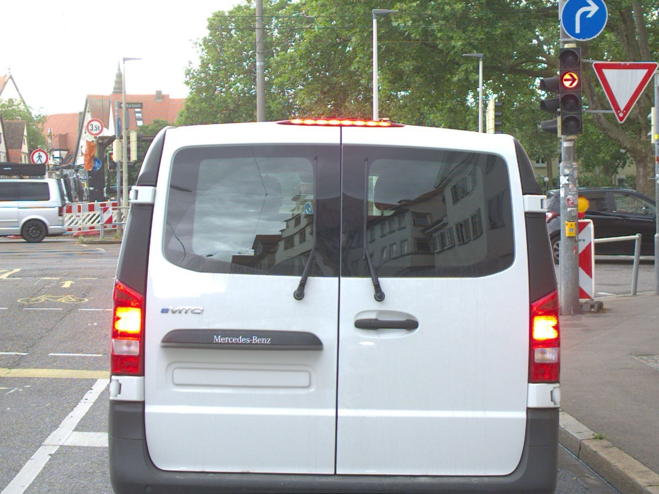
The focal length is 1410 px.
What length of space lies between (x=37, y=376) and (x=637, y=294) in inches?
508

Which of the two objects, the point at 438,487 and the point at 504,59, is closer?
the point at 438,487

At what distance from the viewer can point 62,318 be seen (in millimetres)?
16854

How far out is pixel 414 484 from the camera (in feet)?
18.0

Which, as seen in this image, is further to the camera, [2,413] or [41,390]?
[41,390]

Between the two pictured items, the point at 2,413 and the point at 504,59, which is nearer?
the point at 2,413

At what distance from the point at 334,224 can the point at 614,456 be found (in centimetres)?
351

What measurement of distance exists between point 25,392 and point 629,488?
5292 millimetres

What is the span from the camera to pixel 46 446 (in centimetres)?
880

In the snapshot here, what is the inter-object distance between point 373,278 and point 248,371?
0.60 metres

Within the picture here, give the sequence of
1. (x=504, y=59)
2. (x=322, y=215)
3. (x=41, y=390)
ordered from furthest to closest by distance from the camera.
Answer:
1. (x=504, y=59)
2. (x=41, y=390)
3. (x=322, y=215)

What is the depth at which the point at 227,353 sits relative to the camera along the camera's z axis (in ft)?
17.8

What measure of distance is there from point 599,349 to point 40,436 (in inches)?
264

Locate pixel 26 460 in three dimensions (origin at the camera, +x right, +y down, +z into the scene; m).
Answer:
(-1.81, 1.26, 8.40)

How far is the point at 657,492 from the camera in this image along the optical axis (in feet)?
23.9

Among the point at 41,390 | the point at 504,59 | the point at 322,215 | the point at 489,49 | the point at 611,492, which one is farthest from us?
the point at 504,59

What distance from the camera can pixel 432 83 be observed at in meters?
54.2

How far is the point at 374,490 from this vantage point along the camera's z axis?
5464mm

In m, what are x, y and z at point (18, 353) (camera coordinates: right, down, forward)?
(-2.98, 1.01, 13.48)

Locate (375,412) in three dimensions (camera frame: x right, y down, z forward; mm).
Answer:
(178, 636, 5458)

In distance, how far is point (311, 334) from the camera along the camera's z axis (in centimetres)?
545

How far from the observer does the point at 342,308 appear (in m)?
5.43

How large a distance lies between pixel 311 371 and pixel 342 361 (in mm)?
131
